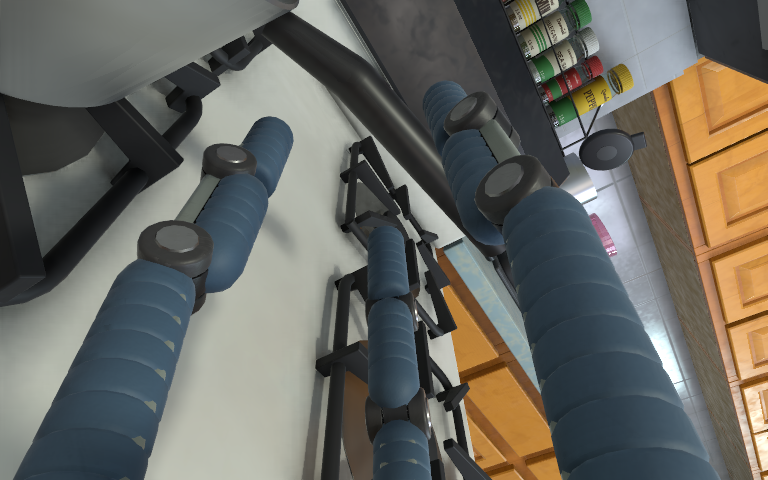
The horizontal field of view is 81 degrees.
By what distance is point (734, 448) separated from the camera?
205.1cm

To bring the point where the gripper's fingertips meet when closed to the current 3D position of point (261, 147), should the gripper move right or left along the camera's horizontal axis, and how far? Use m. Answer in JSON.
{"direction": "left", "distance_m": 0.032}

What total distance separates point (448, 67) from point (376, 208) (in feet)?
0.725

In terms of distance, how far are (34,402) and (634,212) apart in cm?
169.7

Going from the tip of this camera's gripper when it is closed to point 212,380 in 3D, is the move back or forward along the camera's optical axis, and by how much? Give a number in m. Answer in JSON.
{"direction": "forward", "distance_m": 0.057}

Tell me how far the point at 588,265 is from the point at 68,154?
0.747 feet

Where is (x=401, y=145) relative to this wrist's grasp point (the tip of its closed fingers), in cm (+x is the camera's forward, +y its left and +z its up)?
(3.8, -1.4, 2.0)

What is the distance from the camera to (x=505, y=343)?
104.2 cm

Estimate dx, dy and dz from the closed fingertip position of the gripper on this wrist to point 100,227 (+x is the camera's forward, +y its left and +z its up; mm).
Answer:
(16, 108, -17)

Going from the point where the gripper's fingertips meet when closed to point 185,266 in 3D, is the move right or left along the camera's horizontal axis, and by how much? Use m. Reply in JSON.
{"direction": "left", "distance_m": 0.035}

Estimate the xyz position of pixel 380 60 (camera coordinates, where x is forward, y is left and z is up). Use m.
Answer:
(0.610, 0.005, 0.244)

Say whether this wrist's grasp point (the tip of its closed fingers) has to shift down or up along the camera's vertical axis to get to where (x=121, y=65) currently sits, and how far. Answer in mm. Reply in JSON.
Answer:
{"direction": "up", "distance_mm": 37}

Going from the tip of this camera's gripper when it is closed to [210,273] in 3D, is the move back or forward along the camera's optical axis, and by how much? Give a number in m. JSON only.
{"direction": "back", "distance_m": 0.066}

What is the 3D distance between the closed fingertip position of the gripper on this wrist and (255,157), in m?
0.045

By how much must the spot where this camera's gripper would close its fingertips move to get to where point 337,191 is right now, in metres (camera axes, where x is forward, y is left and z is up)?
(0.339, 0.046, 0.032)

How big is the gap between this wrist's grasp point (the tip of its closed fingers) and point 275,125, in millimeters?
37

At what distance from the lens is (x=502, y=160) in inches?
4.00

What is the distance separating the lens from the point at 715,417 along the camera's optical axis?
6.971ft

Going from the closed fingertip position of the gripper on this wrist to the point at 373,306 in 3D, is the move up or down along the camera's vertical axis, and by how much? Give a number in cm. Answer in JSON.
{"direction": "down", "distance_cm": 4.6}

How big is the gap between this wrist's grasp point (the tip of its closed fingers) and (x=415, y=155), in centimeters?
4.8
